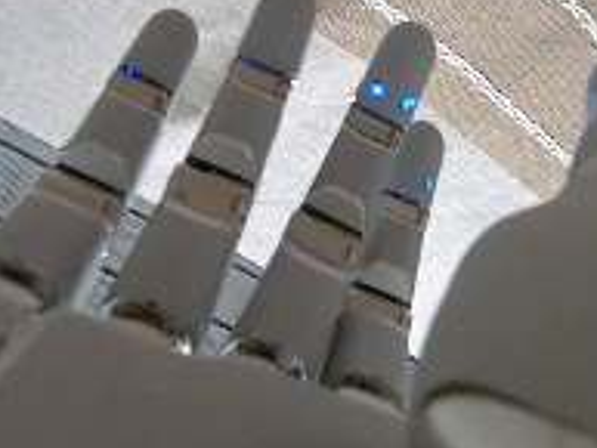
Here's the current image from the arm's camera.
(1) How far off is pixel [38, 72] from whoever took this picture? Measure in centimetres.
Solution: That's 66.3 cm.
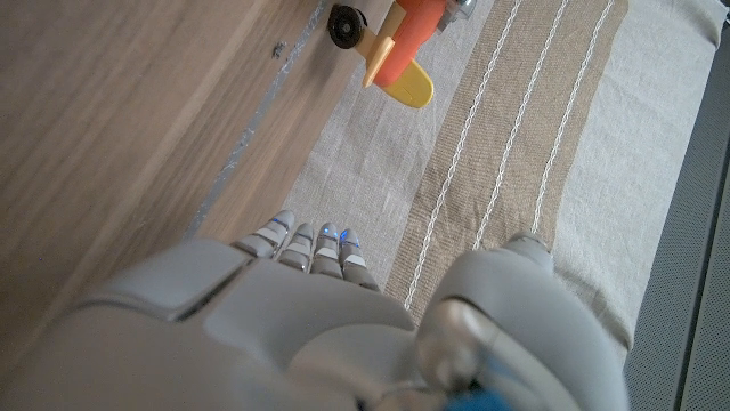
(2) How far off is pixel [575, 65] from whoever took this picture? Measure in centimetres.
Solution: That's 62.3 cm.
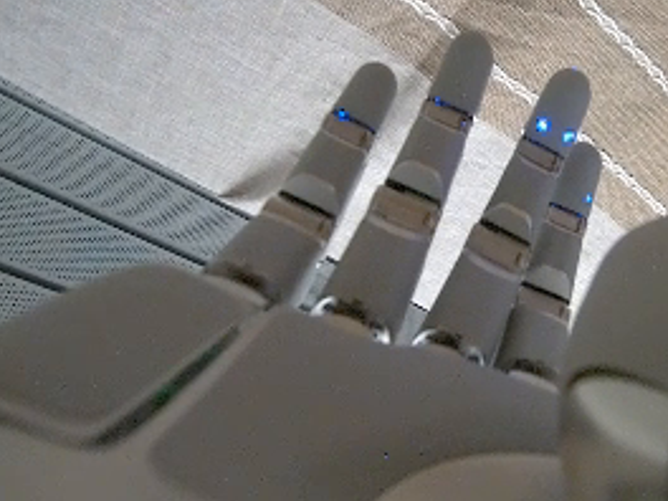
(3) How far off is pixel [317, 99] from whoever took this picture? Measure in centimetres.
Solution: That's 62.4 cm.
